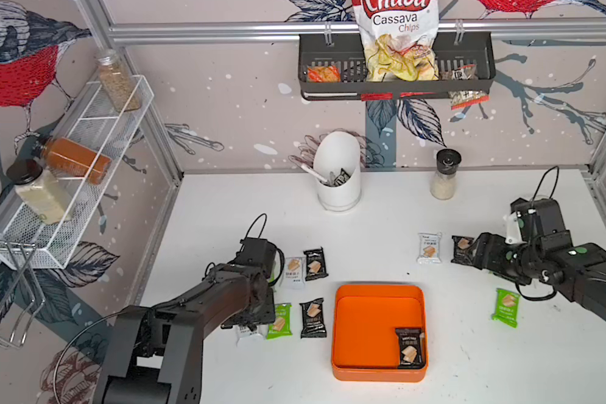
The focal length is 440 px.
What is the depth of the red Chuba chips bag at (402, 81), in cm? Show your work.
Physical size ≈ 14.6 cm
Edges: (366, 81), (438, 81)
Apparent size = 438 − 366 = 72 px
Distance from the camera = focal length × physical size ÷ apparent size = 440 × 14.6 ÷ 72 = 89.2 cm
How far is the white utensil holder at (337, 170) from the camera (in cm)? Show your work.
Physical size ≈ 19.6 cm
Edges: (337, 131), (337, 210)
Apparent size = 210 − 131 = 79 px
Distance from the camera = focal length × physical size ÷ apparent size = 440 × 19.6 ÷ 79 = 109.2 cm
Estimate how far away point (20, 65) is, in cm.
74.4
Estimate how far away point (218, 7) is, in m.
0.931
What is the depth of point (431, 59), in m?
0.887
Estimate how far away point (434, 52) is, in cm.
88.8
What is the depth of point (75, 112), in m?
0.838
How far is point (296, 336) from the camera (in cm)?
92.2
